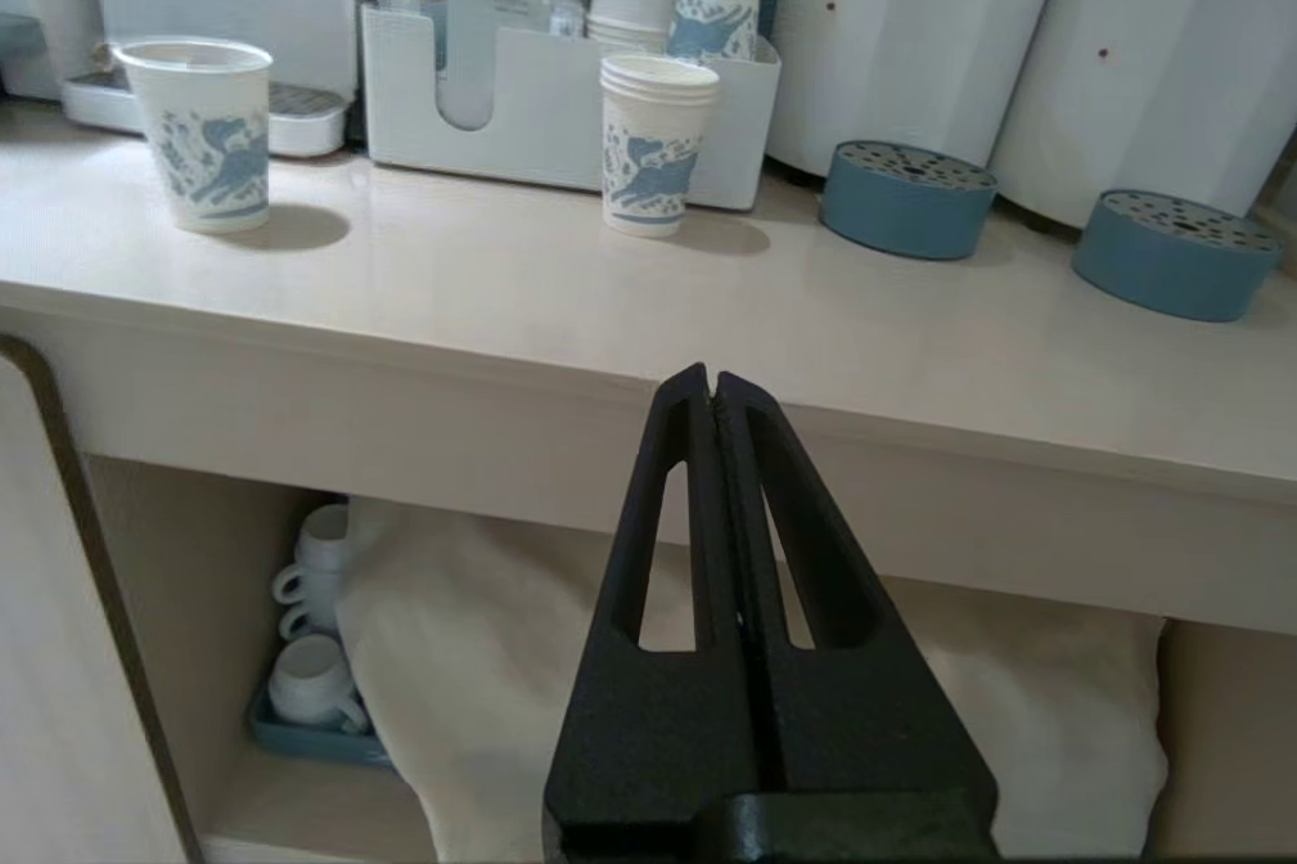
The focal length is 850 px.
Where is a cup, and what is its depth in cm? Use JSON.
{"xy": [196, 73], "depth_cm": 41.4}
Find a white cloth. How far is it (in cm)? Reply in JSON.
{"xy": [464, 611], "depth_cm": 68.9}
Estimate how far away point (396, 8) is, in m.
0.540
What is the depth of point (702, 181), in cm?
59.4
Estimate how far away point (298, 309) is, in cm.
40.7
